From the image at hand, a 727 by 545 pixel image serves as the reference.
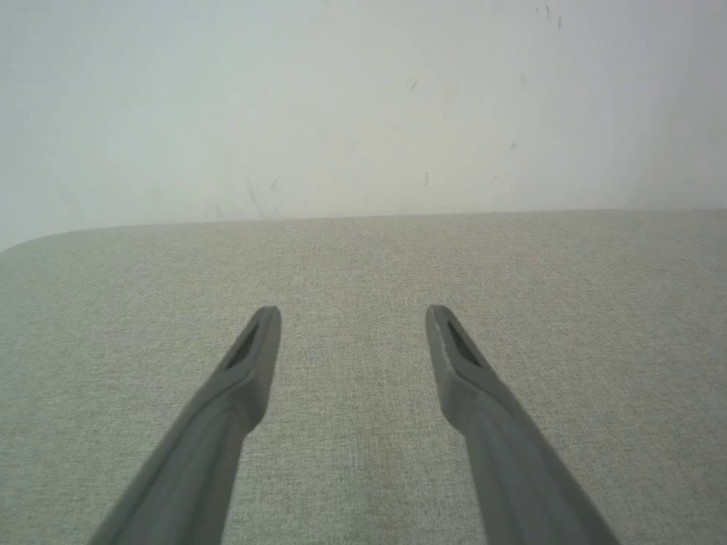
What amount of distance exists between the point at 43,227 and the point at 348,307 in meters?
0.599

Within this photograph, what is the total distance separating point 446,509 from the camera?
168 mm

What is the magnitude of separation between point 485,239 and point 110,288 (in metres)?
0.339

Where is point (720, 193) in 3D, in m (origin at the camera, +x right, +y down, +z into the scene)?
(0.604, -0.134, 0.606)

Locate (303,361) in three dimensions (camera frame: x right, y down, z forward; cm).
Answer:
(-3.8, 5.5, 23.4)

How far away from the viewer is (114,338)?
261mm

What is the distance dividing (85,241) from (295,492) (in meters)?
0.379

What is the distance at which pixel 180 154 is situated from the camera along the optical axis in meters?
0.532

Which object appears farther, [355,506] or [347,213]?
[347,213]

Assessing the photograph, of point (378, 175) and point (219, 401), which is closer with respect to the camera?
point (219, 401)

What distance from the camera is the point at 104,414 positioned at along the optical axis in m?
0.210

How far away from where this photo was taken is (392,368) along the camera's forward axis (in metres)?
0.227

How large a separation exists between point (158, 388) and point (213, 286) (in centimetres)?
10.2

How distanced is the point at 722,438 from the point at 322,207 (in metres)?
0.511

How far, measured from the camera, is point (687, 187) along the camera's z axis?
23.53 inches

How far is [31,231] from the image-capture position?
1.935 ft

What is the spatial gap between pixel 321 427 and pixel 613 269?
275 mm

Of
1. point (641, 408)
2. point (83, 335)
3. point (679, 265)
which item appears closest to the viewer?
point (641, 408)

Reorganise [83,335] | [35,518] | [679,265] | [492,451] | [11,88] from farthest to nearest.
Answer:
1. [11,88]
2. [679,265]
3. [83,335]
4. [35,518]
5. [492,451]

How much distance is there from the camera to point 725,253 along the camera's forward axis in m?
0.342

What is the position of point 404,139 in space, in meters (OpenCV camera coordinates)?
(0.057, -0.190, 0.533)

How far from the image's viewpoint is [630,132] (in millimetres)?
540

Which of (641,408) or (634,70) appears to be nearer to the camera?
(641,408)
